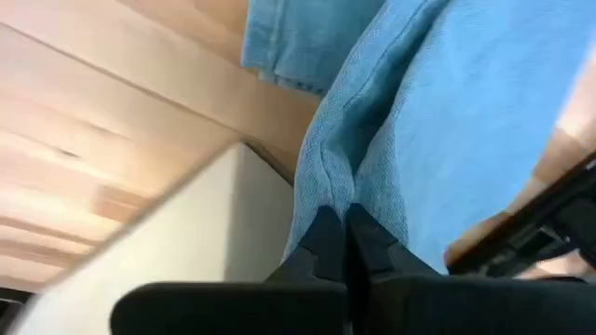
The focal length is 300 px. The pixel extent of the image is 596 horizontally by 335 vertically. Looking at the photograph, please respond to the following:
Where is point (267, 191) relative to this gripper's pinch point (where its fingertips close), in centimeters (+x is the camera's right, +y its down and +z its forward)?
(-3.6, -0.2, 11.9)

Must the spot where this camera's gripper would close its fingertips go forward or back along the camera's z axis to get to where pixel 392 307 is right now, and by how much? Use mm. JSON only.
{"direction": "back", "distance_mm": 57}

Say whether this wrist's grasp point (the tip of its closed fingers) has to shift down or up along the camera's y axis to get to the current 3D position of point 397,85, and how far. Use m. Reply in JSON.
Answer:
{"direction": "up", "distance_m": 0.058}

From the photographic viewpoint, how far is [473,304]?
1.34 inches

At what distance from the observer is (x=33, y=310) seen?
30.3 cm

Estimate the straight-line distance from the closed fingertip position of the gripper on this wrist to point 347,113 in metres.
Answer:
0.045

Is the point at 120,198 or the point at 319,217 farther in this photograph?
the point at 120,198

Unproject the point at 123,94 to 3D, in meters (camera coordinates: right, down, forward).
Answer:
(-0.120, -0.051, 0.200)

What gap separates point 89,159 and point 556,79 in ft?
1.159

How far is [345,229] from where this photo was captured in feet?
0.288

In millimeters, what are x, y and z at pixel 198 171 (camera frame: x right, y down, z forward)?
(-83, 1, 244)

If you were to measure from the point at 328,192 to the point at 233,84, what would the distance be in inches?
5.17

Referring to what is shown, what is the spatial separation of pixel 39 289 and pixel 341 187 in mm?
367

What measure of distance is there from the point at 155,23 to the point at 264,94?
0.077m

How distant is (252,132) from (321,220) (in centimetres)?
15.0

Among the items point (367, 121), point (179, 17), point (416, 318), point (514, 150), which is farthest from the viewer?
point (514, 150)

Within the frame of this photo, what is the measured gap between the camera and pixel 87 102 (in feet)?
0.660

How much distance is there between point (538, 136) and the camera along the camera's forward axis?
0.245 meters

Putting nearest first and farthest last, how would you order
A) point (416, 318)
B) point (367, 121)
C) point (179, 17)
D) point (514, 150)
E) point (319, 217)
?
point (416, 318)
point (319, 217)
point (367, 121)
point (179, 17)
point (514, 150)

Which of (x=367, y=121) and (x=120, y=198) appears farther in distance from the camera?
(x=120, y=198)

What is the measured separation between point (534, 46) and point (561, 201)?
157mm

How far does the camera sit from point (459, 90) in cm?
18.9

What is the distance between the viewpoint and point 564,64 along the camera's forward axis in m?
0.213

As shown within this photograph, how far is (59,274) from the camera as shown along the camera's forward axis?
29.7 centimetres

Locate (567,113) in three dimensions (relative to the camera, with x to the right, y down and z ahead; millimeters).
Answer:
(219, -46, 245)

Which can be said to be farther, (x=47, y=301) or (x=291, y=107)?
(x=47, y=301)

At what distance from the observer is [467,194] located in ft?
0.828
